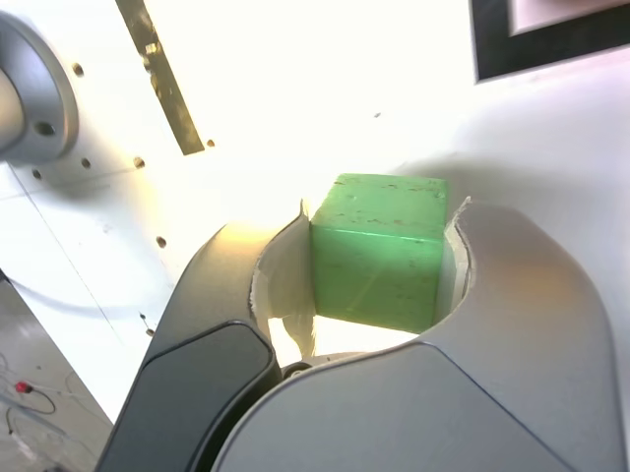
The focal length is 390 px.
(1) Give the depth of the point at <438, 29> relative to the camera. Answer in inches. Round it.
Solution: Around 7 in.
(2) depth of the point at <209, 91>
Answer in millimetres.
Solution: About 239 mm from the camera.
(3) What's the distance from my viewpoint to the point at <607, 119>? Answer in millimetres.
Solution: Somewhere near 186 mm.
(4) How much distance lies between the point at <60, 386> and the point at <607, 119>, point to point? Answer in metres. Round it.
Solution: Close to 2.68 m.
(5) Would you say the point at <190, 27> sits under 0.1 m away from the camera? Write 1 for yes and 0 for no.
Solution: 0
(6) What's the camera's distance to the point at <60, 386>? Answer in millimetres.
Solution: 2158 mm or so.
